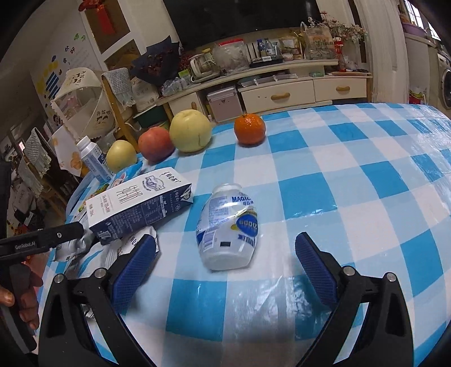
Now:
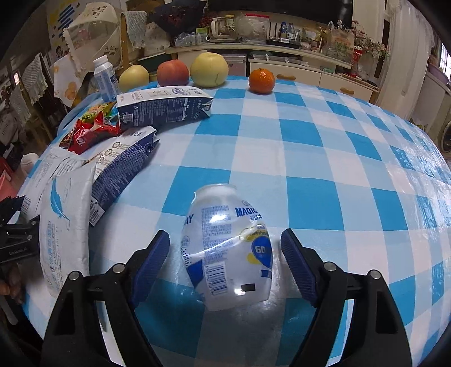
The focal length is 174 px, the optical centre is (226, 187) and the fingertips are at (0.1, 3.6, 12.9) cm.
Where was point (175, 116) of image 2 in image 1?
[154, 216]
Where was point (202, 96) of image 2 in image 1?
[178, 186]
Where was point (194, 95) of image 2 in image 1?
[168, 188]
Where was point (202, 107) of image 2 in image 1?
[182, 198]
